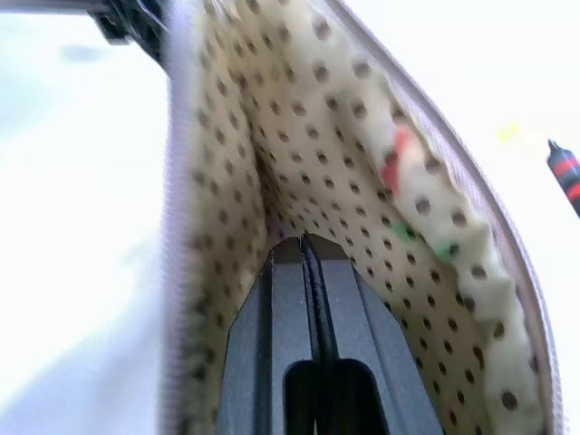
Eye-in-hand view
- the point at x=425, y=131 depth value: 6.8 centimeters
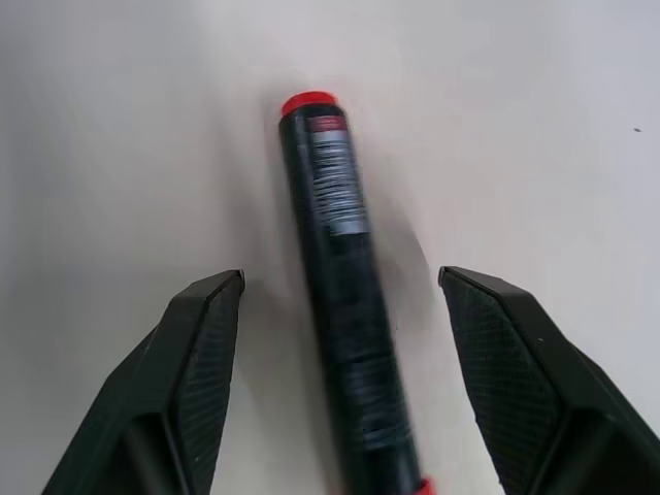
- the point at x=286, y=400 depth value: 9.6 centimeters
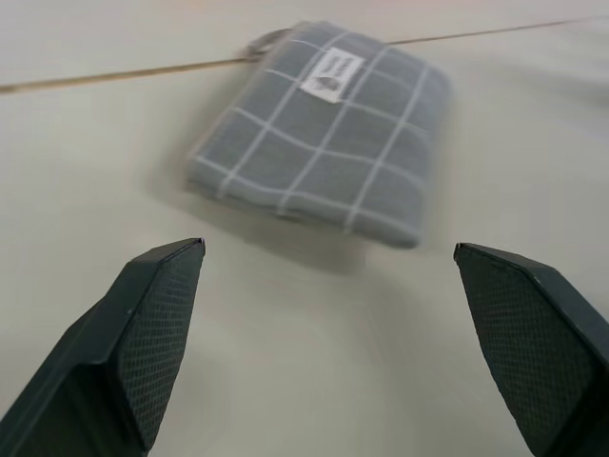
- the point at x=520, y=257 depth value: 8.3 centimeters
